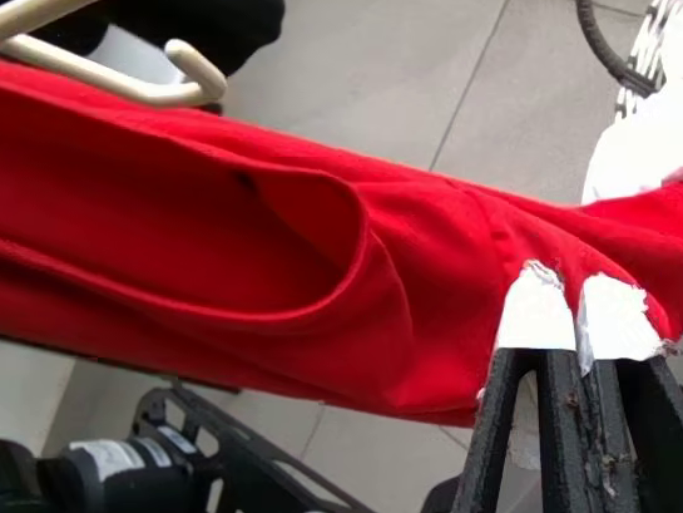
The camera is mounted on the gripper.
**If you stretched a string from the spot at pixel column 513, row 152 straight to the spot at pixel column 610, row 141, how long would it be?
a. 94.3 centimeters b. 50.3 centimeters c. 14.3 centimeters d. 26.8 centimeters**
b

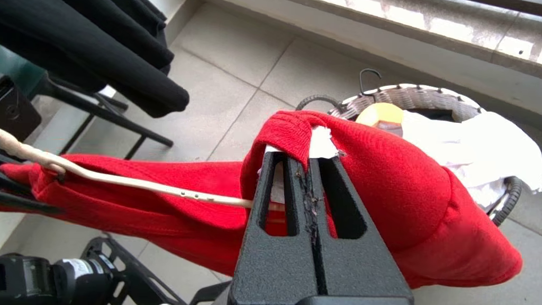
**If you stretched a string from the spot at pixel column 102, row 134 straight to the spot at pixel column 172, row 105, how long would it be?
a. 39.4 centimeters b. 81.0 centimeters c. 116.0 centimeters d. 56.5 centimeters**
c

